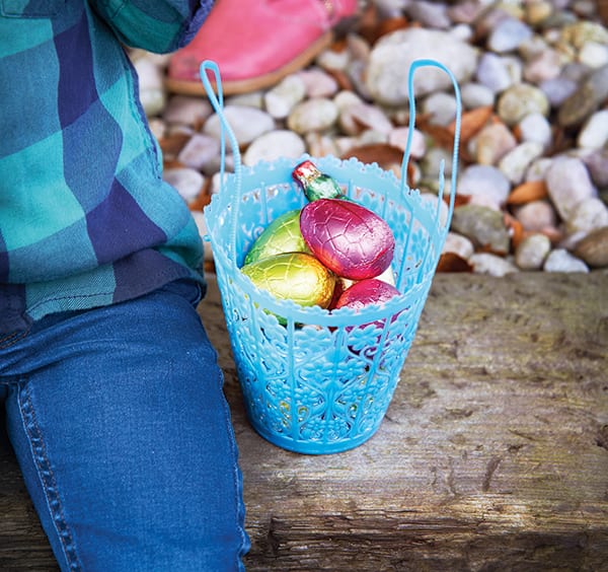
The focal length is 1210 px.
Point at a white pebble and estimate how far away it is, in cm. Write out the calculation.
Position in the image: (563, 262)
Edges: (546, 260), (588, 267)
Size in the image = √((588 − 546)² + (267 − 260)²) = 43 px
True size ≈ 3.1 cm
Distance = focal length × true size / size in the image = 1210 × 3.1 / 43 = 87.2 cm
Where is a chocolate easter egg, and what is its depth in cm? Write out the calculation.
Position in the image: (348, 237)
Edges: (302, 210), (389, 264)
Size in the image = √((389 − 302)² + (264 − 210)²) = 102 px
True size ≈ 5.4 cm
Distance = focal length × true size / size in the image = 1210 × 5.4 / 102 = 64.1 cm
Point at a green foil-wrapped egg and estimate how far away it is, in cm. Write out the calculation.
Position in the image: (293, 278)
Edges: (243, 266), (332, 288)
Size in the image = √((332 − 243)² + (288 − 266)²) = 92 px
True size ≈ 4.8 cm
Distance = focal length × true size / size in the image = 1210 × 4.8 / 92 = 63.1 cm
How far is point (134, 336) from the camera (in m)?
0.629
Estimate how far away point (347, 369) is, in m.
0.621
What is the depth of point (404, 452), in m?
0.680
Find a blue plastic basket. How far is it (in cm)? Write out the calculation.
Position in the image: (316, 343)
Edges: (316, 452), (413, 63)
Size in the image = √((413 − 316)² + (452 − 63)²) = 401 px
True size ≈ 21.4 cm
Distance = focal length × true size / size in the image = 1210 × 21.4 / 401 = 64.6 cm
